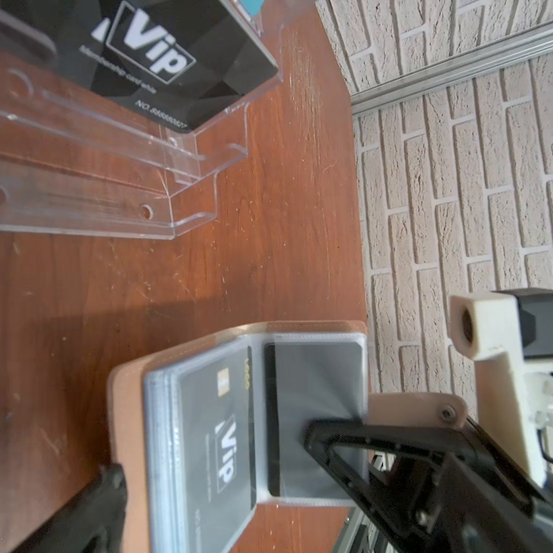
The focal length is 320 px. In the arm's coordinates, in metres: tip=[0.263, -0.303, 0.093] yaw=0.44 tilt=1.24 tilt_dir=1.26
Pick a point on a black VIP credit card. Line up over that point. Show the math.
Black VIP credit card: pixel (171, 57)
Where the gripper would land: (154, 464)
Gap right in the picture ≈ -0.037 m, ignoring height (the point only appears right of the landing spot because of the viewpoint)
Gap up in the picture ≈ 0.126 m
Picture right, in the arm's axes = (cos(yaw), sin(yaw)) = (cos(0.44), sin(0.44)) = (0.905, 0.426)
Picture up, in the arm's axes = (-sin(yaw), cos(yaw)) = (-0.426, 0.905)
Move = gap right × picture right + gap up × picture up = -0.037 × (0.905, 0.426) + 0.126 × (-0.426, 0.905) = (-0.087, 0.098) m
Goal = tip + move = (0.263, -0.303) + (-0.087, 0.098) = (0.176, -0.205) m
Distance to move = √((-0.087)² + 0.098²) = 0.131 m
Lined up to begin with (within 0.02 m)? 0.131 ≥ 0.02, so no
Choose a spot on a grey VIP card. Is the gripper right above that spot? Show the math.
Grey VIP card: pixel (215, 387)
Where the gripper would land: (154, 464)
Gap right in the picture ≈ 0.028 m
Gap up in the picture ≈ 0.026 m
Picture right, in the arm's axes = (cos(yaw), sin(yaw)) = (cos(0.44), sin(0.44)) = (0.905, 0.426)
Picture up, in the arm's axes = (-sin(yaw), cos(yaw)) = (-0.426, 0.905)
Move = gap right × picture right + gap up × picture up = 0.028 × (0.905, 0.426) + 0.026 × (-0.426, 0.905) = (0.014, 0.035) m
Goal = tip + move = (0.263, -0.303) + (0.014, 0.035) = (0.277, -0.268) m
Distance to move = √(0.014² + 0.035²) = 0.038 m
Lined up (within 0.02 m)? 0.038 ≥ 0.02, so no
